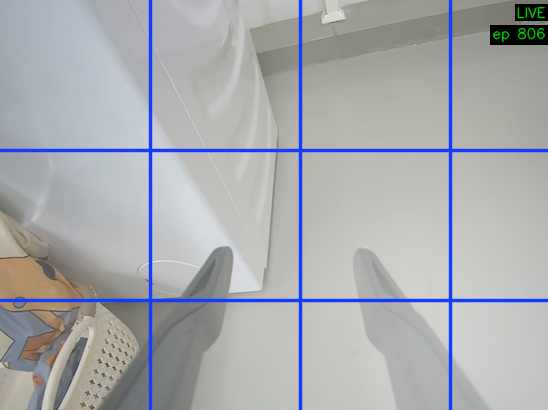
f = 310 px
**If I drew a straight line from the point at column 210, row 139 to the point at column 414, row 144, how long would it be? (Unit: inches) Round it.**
About 16 in.

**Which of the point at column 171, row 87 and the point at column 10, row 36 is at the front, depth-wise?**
The point at column 10, row 36.

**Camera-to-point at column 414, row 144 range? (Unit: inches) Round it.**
About 22 in.

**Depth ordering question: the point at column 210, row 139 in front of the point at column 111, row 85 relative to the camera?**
No.

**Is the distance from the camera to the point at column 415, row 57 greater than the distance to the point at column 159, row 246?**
Yes.

